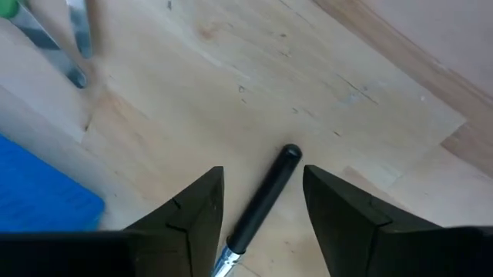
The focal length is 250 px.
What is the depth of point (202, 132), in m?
0.127
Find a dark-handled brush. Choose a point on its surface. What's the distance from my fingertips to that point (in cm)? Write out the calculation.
Where the fingertips would meet: pixel (268, 182), depth ≈ 10.9 cm
Dark-handled brush: pixel (262, 203), depth ≈ 12.3 cm
Forward = object depth - fingertip depth = 12.3 - 10.9 = 1.4 cm
Right of the fingertips ≈ -0.2 cm
Down from the fingertips ≈ 1.3 cm
Straight-line distance = √(forward² + right² + down²) = √(1.4² + (-0.2)² + 1.3²) = 1.9 cm
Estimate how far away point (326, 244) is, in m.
0.093
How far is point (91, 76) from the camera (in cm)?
13.1
